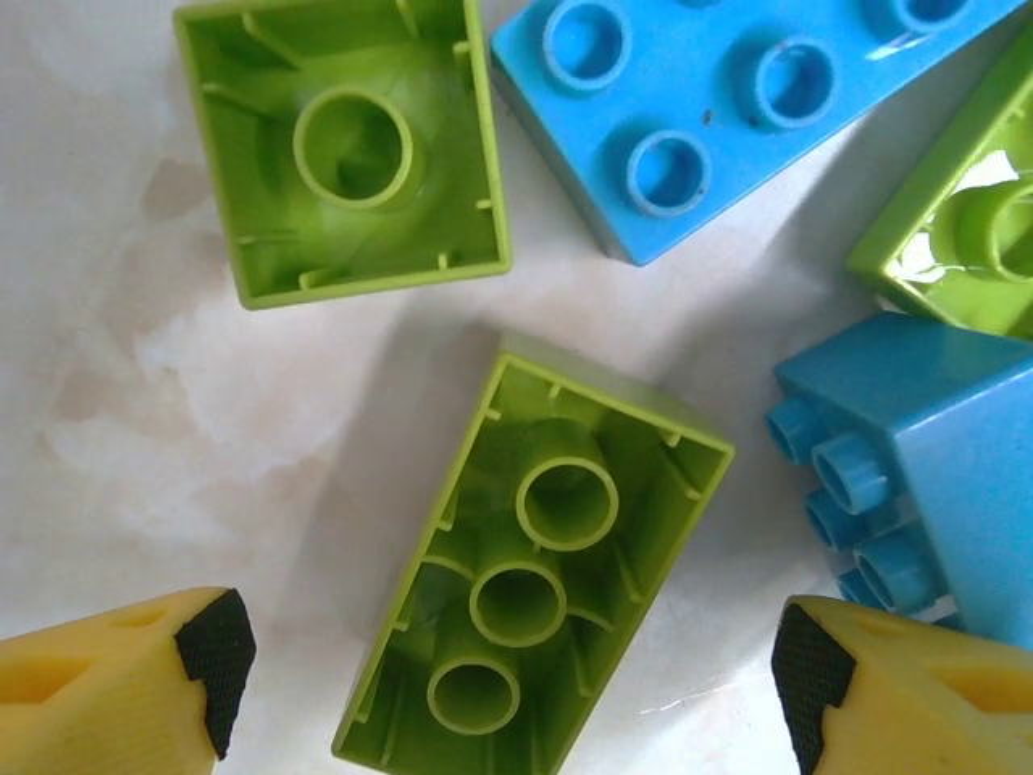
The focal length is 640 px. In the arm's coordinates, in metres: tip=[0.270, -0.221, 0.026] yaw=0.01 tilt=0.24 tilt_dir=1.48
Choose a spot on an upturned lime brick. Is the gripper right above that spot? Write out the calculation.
Upturned lime brick: at (535, 564)
Going straight down, the gripper lands at: (511, 624)
Offset right in the picture ≈ 0.003 m
Offset up in the picture ≈ 0.014 m
Picture right, in the arm's axes = (cos(yaw), sin(yaw)) = (cos(0.01), sin(0.01)) = (1.000, 0.010)
Picture up, in the arm's axes = (-sin(yaw), cos(yaw)) = (-0.010, 1.000)
Move = offset right * picture right + offset up * picture up = 0.003 * (1.000, 0.010) + 0.014 * (-0.010, 1.000) = (0.003, 0.014) m
Goal = tip + move = (0.270, -0.221) + (0.003, 0.014) = (0.273, -0.207) m
Length of the move = sqrt(0.003^2 + 0.014^2) = 0.014 m
Lined up (within 0.02 m)? 0.014 < 0.02, so yes
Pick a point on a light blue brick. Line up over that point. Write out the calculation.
Light blue brick: at (912, 467)
Going straight down, the gripper lands at: (511, 624)
Offset right in the picture ≈ 0.044 m
Offset up in the picture ≈ 0.031 m
Picture right, in the arm's axes = (cos(yaw), sin(yaw)) = (cos(0.01), sin(0.01)) = (1.000, 0.010)
Picture up, in the arm's axes = (-sin(yaw), cos(yaw)) = (-0.010, 1.000)
Move = offset right * picture right + offset up * picture up = 0.044 * (1.000, 0.010) + 0.031 * (-0.010, 1.000) = (0.044, 0.031) m
Goal = tip + move = (0.270, -0.221) + (0.044, 0.031) = (0.314, -0.190) m
Length of the move = sqrt(0.044^2 + 0.031^2) = 0.054 m
Lined up to begin with (within 0.02 m)? 0.054 >= 0.02, so no
